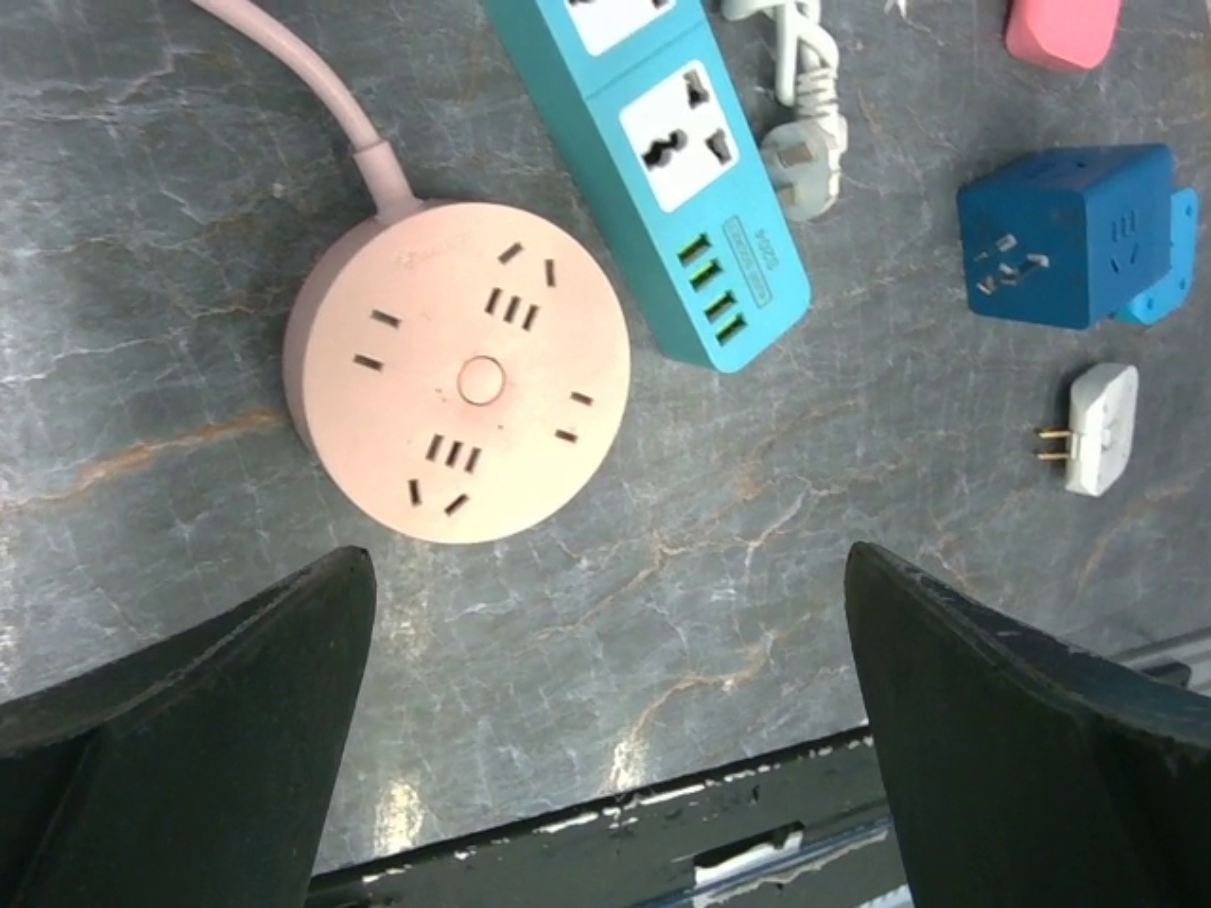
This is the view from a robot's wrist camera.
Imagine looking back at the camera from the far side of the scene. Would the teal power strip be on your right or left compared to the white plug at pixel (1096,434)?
right
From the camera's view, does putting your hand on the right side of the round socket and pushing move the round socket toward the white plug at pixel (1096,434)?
no
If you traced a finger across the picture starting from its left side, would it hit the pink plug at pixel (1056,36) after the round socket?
yes
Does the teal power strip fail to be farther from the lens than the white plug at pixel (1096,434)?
yes
